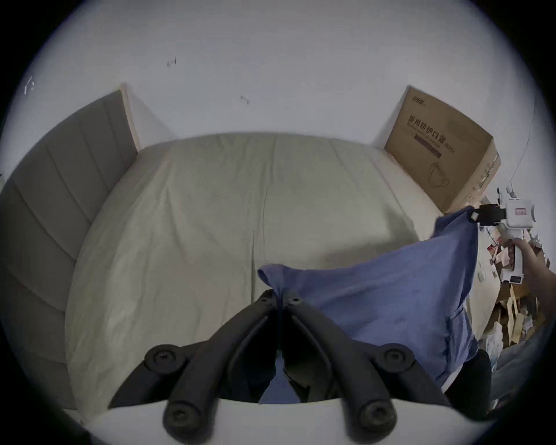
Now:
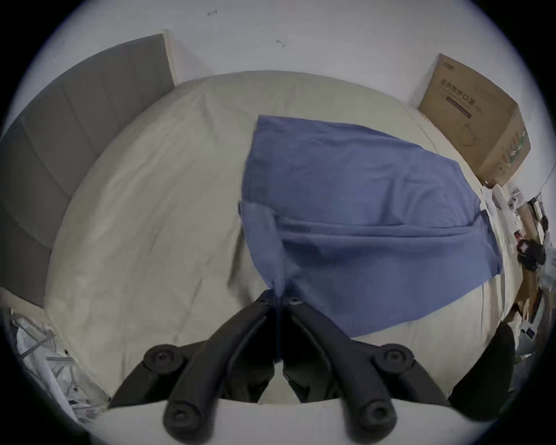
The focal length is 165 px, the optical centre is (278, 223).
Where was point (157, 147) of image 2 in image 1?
[144, 294]
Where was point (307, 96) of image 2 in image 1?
[276, 193]
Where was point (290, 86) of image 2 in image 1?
[257, 171]
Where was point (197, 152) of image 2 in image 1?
[189, 314]
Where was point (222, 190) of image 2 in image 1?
hidden
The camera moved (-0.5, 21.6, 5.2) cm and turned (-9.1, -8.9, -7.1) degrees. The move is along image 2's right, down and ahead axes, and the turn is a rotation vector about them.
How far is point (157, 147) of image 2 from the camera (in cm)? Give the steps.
In image 1: (144, 294)
Lens distortion: too large to triangulate
Estimated depth ≈ 24.3 cm
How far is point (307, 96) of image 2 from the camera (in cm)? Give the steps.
In image 1: (276, 193)
Lens distortion: too large to triangulate
Estimated depth ≈ 37.7 cm
